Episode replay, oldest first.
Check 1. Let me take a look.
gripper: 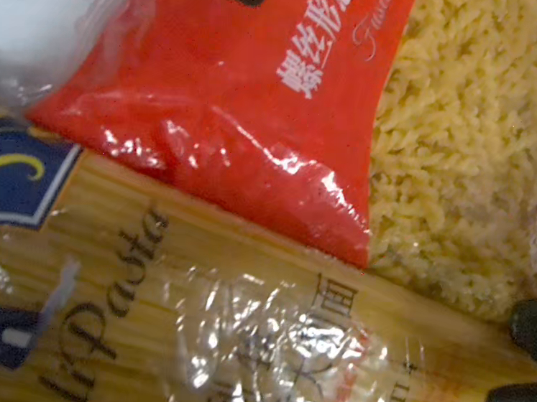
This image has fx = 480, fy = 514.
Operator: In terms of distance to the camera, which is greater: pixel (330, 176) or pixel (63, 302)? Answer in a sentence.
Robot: Comparing pixel (63, 302) and pixel (330, 176), the more distant object is pixel (330, 176).
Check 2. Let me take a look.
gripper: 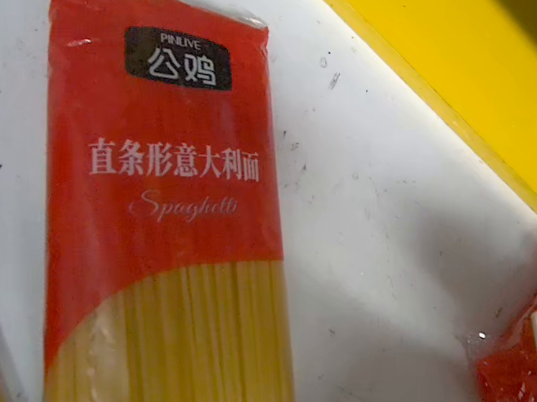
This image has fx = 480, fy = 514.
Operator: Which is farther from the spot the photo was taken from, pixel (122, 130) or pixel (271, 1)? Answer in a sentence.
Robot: Out of pixel (122, 130) and pixel (271, 1), the one further from the camera is pixel (271, 1).
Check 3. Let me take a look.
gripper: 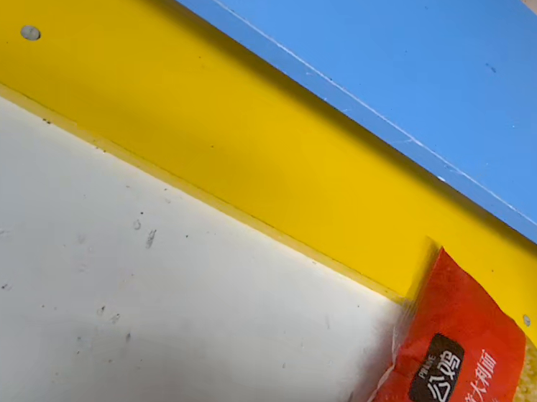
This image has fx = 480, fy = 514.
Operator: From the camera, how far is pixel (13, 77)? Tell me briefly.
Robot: The range from the camera to pixel (13, 77) is 30 centimeters.
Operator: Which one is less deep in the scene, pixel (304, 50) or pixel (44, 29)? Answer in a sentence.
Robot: In the comparison between pixel (304, 50) and pixel (44, 29), the closer to the camera is pixel (304, 50).
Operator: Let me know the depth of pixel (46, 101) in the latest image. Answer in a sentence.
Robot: The image puts pixel (46, 101) in the latest image at a depth of 30 centimeters.
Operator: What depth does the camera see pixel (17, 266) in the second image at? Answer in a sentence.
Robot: Seen from the camera, pixel (17, 266) in the second image lies at a depth of 19 centimeters.
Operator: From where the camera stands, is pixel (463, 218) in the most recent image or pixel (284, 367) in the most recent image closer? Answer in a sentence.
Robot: Between pixel (284, 367) in the most recent image and pixel (463, 218) in the most recent image, the nearer to the camera turns out to be pixel (284, 367) in the most recent image.
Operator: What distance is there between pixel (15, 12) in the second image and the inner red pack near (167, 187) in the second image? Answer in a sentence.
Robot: The distance of pixel (15, 12) in the second image from the inner red pack near (167, 187) in the second image is about 9 centimeters.
